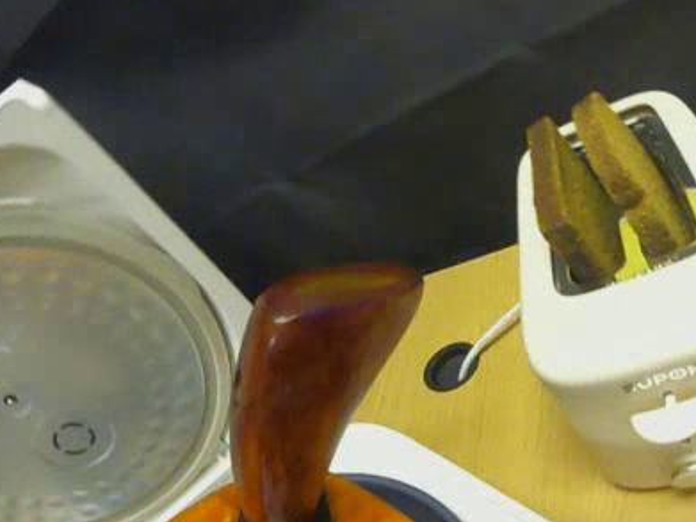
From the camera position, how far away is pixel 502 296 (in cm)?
57.3

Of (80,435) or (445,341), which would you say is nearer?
(80,435)

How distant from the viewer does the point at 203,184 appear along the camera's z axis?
2.412 ft

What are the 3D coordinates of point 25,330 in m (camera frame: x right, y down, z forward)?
(-0.142, 0.037, 0.225)

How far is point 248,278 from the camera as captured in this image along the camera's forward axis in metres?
0.851

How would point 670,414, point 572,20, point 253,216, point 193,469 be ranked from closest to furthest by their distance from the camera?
point 670,414 → point 193,469 → point 572,20 → point 253,216

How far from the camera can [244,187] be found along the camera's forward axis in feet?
2.407

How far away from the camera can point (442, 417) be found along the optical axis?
1.644 feet

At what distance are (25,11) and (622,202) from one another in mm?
683

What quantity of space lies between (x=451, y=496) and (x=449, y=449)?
0.775ft

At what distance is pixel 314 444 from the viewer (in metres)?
0.098

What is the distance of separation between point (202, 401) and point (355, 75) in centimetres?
46.3

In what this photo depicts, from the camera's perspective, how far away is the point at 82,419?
0.252 meters

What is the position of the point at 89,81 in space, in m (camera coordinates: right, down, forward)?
(-0.317, -0.254, 0.630)

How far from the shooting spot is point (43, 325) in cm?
22.9

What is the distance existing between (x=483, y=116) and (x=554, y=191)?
374 mm

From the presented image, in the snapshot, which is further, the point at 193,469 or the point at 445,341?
the point at 445,341

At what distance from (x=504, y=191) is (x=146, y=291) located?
54.9 centimetres

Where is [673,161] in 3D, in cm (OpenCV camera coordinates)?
(19.5, -6.3, 29.6)

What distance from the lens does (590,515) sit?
0.335 meters

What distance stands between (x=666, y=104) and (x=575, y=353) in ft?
0.705

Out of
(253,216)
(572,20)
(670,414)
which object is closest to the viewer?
(670,414)

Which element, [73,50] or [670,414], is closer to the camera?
[670,414]
